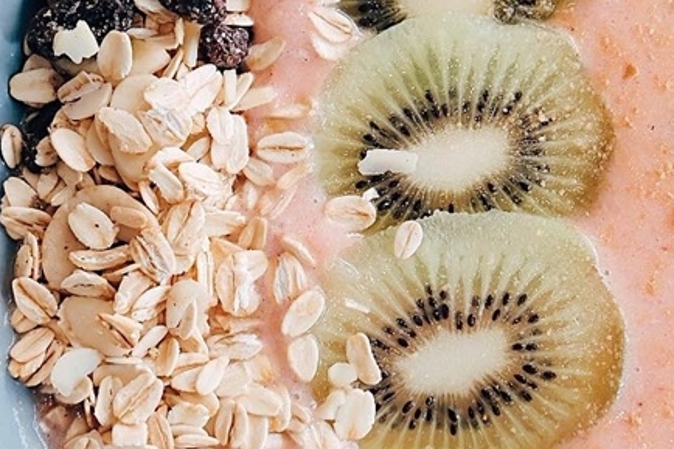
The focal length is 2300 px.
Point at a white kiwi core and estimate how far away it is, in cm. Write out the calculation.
Location: (454, 361)
Edge pixels: (398, 376), (508, 347)
Apparent size = sqrt((508 - 398)^2 + (376 - 347)^2) = 114 px
Real size ≈ 1.8 cm
Depth = focal length * real size / apparent size = 2300 * 1.8 / 114 = 36.3 cm
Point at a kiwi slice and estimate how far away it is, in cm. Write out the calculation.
Location: (477, 336)
Edge pixels: (319, 323), (623, 345)
Apparent size = sqrt((623 - 319)^2 + (345 - 323)^2) = 305 px
Real size ≈ 4.7 cm
Depth = focal length * real size / apparent size = 2300 * 4.7 / 305 = 35.4 cm
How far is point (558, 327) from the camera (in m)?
0.35
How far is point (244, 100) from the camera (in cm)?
35.0
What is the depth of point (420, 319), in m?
0.35
